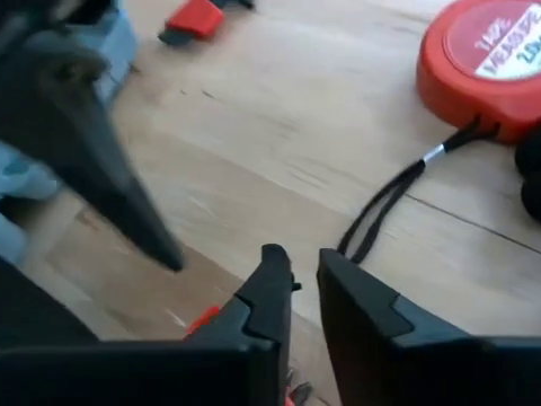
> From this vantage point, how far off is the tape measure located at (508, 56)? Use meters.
0.135 m
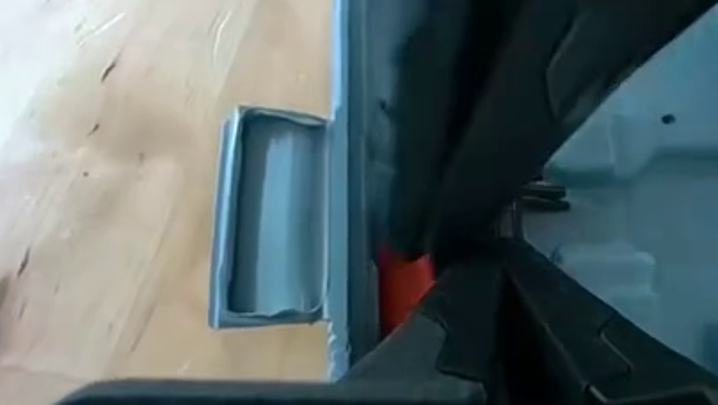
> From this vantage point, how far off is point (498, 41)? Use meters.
0.065 m
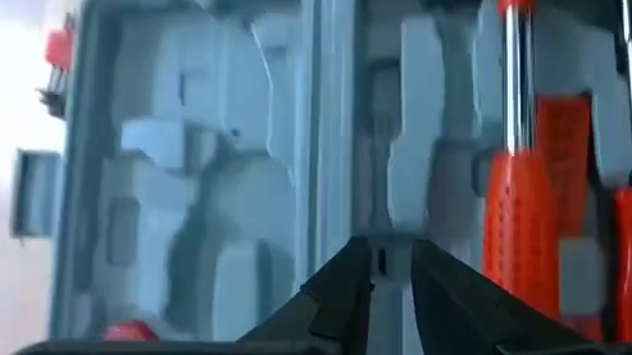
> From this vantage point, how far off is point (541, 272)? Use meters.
0.122 m
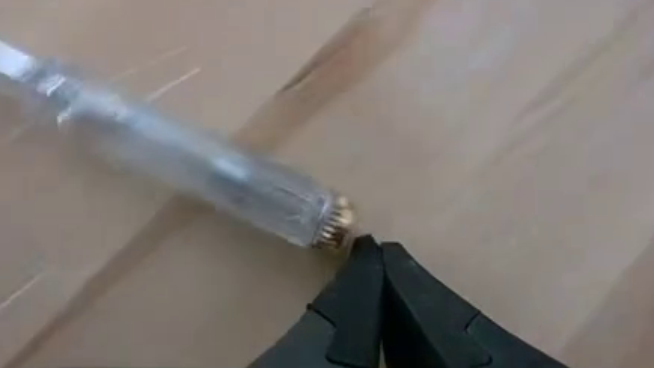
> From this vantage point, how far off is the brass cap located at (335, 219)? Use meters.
0.096 m
